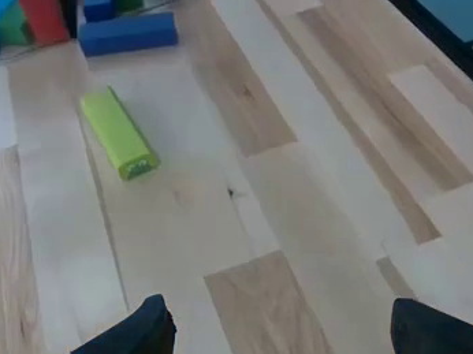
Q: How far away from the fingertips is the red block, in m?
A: 0.350
